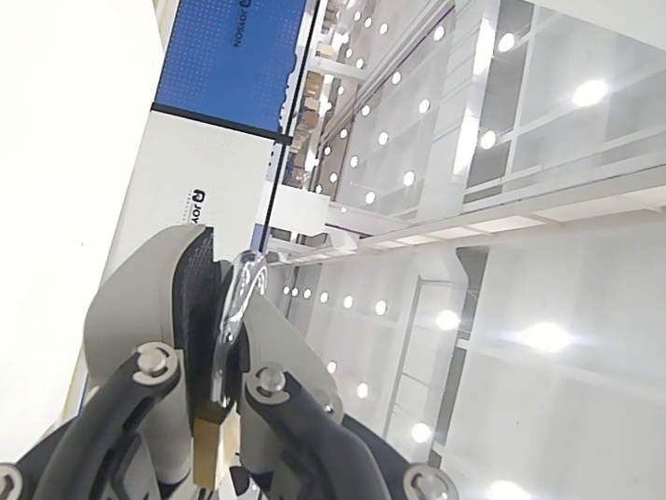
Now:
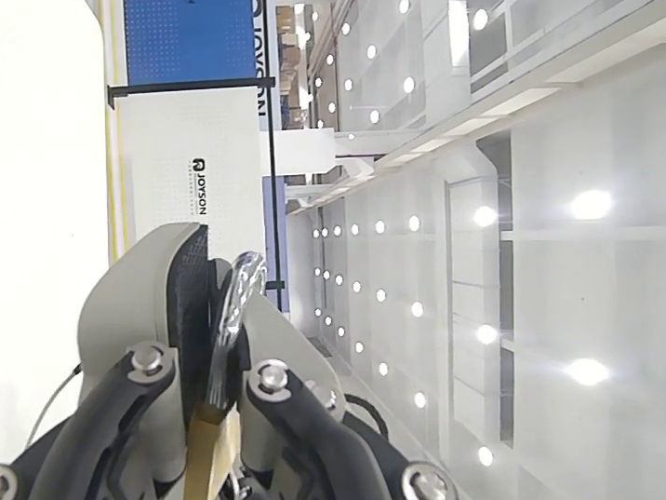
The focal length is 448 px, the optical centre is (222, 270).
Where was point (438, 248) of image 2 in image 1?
[397, 337]
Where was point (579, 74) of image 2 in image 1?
[564, 215]
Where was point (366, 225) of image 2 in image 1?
[335, 296]
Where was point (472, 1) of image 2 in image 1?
[485, 121]
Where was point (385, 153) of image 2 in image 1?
[371, 234]
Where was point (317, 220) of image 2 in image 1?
[291, 278]
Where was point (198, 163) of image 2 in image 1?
[198, 194]
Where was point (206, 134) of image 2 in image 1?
[212, 169]
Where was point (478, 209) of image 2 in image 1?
[443, 311]
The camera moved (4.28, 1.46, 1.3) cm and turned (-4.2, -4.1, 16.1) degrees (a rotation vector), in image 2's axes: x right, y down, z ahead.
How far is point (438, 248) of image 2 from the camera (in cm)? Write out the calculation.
Match in image 1: (397, 337)
Lens distortion: small
With the camera's turn undone = (397, 337) rotated by (4.2, 4.1, -16.1) degrees = (441, 249)
Parallax in x = 441 - 438 = 3 px, too small to triangulate
Estimated depth ≈ 524.9 cm
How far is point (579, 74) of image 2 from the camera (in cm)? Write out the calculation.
Match in image 1: (564, 215)
Lens distortion: too large to triangulate
Estimated depth ≈ 350.8 cm
